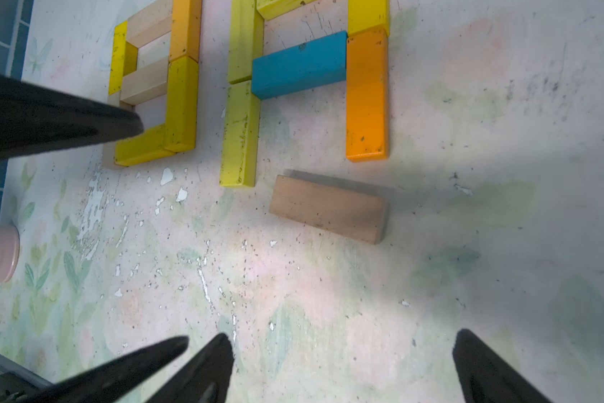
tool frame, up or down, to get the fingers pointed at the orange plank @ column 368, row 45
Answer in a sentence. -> To aim directly at the orange plank @ column 368, row 45, the end effector must shift, in its own frame, up.
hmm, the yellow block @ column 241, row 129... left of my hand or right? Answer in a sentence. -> To reach the yellow block @ column 241, row 129, the hand has to go left.
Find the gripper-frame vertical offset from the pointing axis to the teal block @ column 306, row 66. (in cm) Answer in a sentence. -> The up/down offset of the teal block @ column 306, row 66 from the tool axis, in the gripper's frame, is 9 cm up.
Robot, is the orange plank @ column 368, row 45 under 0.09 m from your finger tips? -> No.
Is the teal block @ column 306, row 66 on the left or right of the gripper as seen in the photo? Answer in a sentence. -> To bring the tool in line with the teal block @ column 306, row 66, nudge it left.
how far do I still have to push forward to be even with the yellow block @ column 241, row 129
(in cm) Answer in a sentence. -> Ignoring sideways offset, the yellow block @ column 241, row 129 is ahead of the fingertips along the approach axis by 16 cm.
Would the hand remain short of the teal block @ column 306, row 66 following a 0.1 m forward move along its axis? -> Yes.
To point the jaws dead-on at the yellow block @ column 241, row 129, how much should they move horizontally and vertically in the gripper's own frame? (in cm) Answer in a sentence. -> To center the yellow block @ column 241, row 129 on the tool axis, the gripper moves 9 cm left and 4 cm up.
